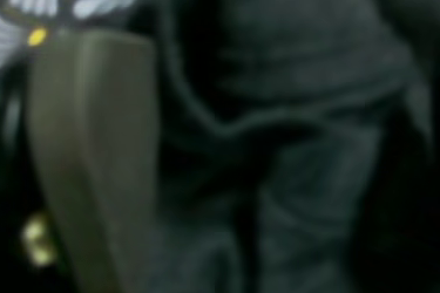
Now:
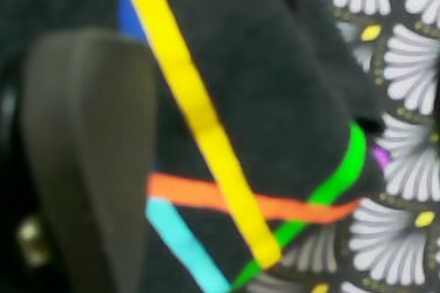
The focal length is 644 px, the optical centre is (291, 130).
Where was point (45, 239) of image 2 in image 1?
on the gripper
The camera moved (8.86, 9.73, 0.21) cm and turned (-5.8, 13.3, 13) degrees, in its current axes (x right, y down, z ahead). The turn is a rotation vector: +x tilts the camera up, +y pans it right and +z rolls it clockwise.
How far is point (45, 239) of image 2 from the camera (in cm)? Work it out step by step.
Match in image 1: it moves with the camera, so can't triangulate
Depth by eye ≈ 8.6 cm
